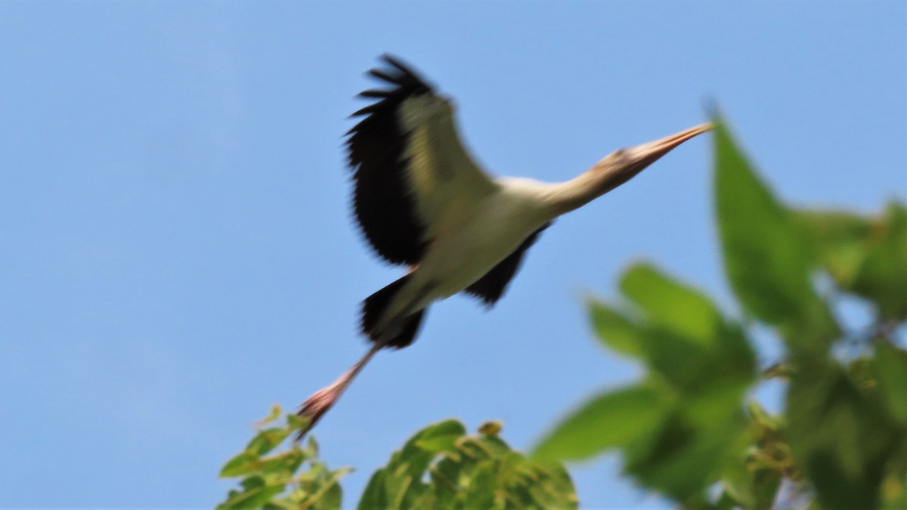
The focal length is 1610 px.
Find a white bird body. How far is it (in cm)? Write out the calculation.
Location: (448, 208)
Edge pixels: (299, 411), (706, 125)
Span in pixels = √((706 − 299)² + (411 − 125)²) = 497 px
True span ≈ 100.0 cm
Distance = focal length × true span ÷ span in pixels = 1610 × 100.0 ÷ 497 = 323.9 cm
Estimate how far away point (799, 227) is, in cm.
148.8
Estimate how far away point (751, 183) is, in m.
1.462
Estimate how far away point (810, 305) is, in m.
1.495
